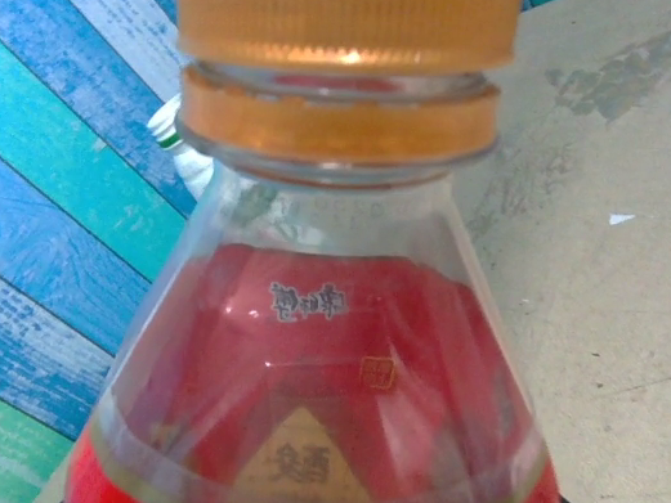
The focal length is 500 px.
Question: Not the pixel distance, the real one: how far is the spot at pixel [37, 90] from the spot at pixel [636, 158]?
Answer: It comes to 56.5 centimeters.

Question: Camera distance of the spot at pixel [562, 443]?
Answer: About 24.5 centimeters from the camera.

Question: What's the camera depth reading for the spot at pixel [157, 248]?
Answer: Looks like 61.2 centimeters.

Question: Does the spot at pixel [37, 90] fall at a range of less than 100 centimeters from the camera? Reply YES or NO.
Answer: YES.

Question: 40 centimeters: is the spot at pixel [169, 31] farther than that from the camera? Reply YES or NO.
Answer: YES.

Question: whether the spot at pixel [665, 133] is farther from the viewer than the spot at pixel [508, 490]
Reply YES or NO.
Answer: YES.

